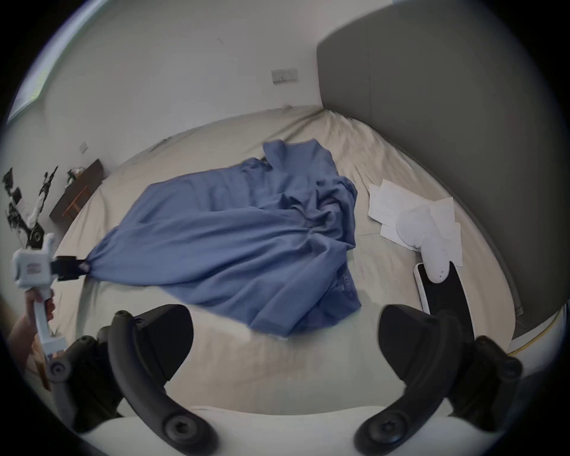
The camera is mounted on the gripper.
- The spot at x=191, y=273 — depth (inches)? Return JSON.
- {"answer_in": 7.9}
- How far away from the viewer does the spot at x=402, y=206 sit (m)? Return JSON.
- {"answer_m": 0.235}
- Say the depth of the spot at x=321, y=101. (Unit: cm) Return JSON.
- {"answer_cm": 103.5}
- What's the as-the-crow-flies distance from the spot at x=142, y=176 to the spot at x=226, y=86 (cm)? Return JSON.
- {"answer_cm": 87.3}
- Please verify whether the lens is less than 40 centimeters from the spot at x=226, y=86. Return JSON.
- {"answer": false}
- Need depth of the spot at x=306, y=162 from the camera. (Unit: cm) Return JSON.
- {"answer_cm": 36.6}
